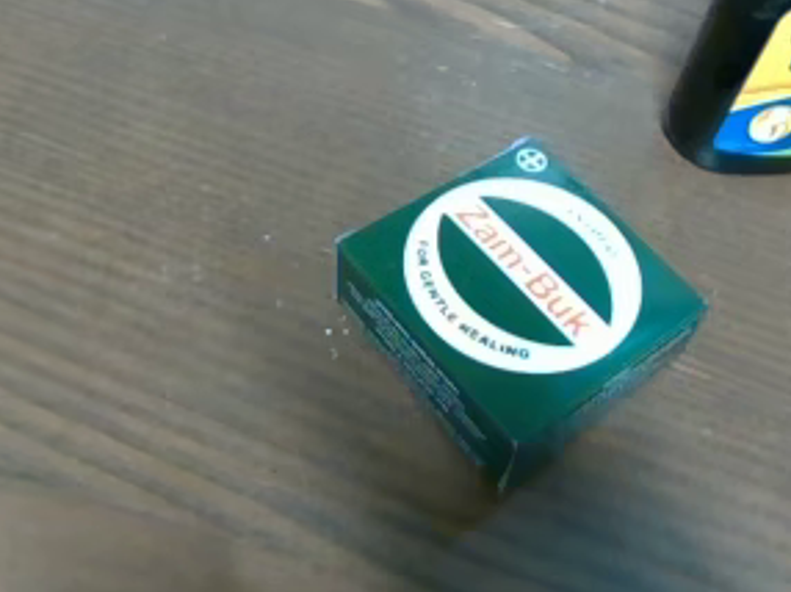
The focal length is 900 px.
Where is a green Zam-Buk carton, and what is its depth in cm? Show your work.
Pixel: (521, 322)
Edge pixels: (427, 194), (607, 403)
Size in the image = sqrt((607 - 427)^2 + (403 - 194)^2) = 276 px
Actual size: about 6.6 cm
Distance from the camera = focal length * actual size / size in the image = 900 * 6.6 / 276 = 21.5 cm
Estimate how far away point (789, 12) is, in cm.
22.3
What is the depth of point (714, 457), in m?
0.220
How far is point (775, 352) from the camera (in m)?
0.239
